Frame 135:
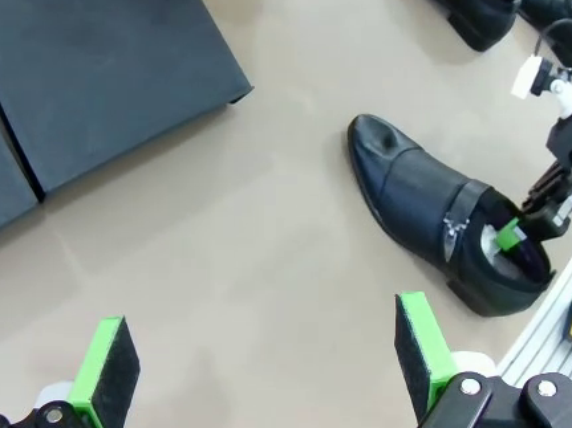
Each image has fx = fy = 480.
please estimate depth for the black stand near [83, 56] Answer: 37.4 centimetres
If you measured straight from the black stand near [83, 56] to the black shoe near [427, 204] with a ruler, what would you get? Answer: 35.2 centimetres
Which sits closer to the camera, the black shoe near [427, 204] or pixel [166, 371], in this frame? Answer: pixel [166, 371]
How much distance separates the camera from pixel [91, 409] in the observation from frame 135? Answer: 9.9 centimetres
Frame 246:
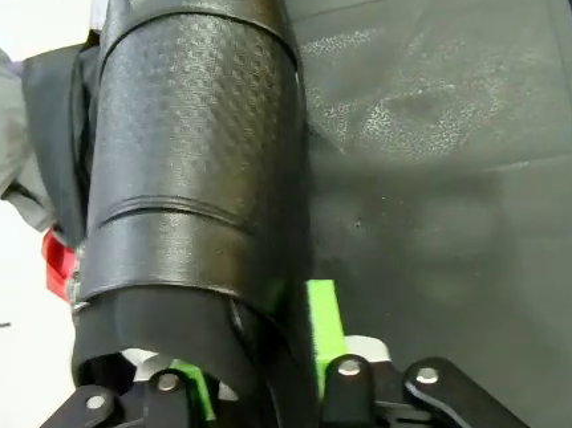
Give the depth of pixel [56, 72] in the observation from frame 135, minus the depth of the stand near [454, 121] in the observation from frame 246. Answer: 18.0 centimetres
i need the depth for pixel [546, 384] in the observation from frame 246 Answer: 18.8 centimetres
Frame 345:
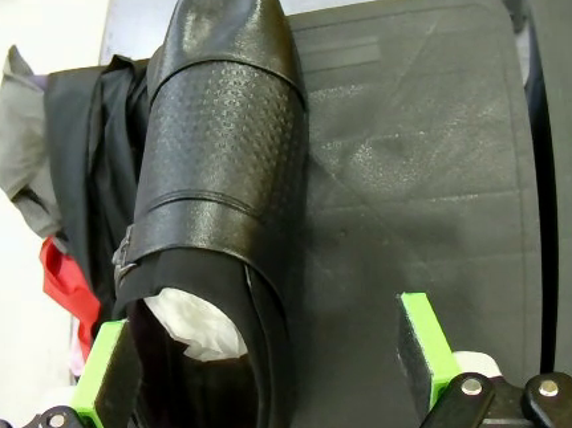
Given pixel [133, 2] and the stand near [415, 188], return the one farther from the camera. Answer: pixel [133, 2]
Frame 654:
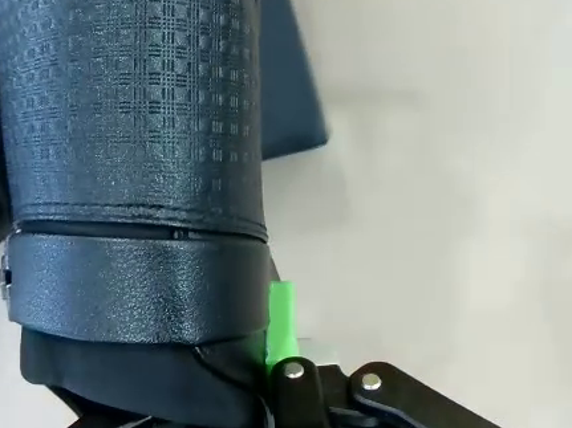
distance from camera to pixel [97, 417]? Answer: 9.5 centimetres
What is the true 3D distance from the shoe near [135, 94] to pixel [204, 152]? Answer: 1.8 centimetres
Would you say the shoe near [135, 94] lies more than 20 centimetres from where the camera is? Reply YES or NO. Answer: NO
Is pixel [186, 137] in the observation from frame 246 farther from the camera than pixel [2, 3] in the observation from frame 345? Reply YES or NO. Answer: NO
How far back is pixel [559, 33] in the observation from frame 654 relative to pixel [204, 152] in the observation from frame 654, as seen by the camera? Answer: 24.0 centimetres
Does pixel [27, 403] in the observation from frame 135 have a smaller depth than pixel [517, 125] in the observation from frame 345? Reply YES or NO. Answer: NO
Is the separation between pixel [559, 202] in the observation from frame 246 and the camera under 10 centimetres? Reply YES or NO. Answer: NO
